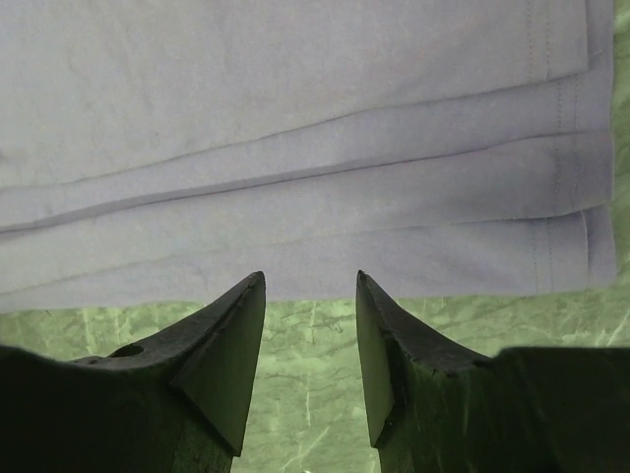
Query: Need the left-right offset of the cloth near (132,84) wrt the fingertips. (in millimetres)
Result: Roughly 104mm left.
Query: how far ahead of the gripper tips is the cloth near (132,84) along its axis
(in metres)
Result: Close to 0.122m.
